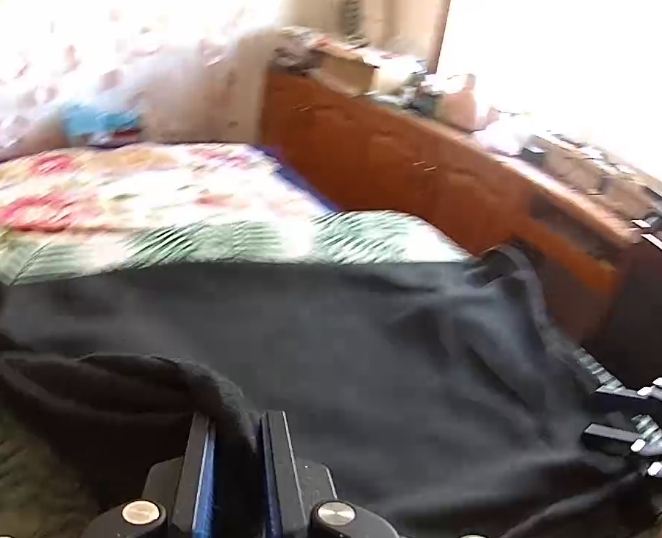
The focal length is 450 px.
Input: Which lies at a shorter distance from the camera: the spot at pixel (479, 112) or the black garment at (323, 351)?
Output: It's the black garment at (323, 351).
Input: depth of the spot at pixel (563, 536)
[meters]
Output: Estimated at 0.214 meters.
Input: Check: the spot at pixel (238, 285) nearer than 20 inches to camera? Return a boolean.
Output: true
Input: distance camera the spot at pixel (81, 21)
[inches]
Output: 58.9 inches, roughly.
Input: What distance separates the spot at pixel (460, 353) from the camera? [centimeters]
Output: Roughly 33.7 centimeters from the viewpoint.
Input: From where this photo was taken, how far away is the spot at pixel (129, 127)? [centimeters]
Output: Looks like 173.5 centimeters.
